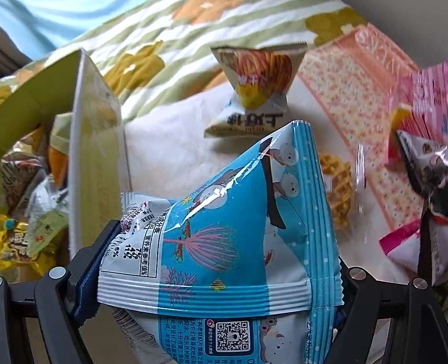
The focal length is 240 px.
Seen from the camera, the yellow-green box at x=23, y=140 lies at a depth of 0.265 metres.
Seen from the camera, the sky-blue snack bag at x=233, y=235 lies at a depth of 0.076 metres.
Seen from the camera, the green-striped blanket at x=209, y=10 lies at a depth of 0.740 metres.
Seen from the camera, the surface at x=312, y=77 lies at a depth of 0.310 metres.
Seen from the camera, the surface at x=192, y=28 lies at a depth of 0.710 metres.
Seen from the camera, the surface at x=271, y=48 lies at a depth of 0.245 metres.
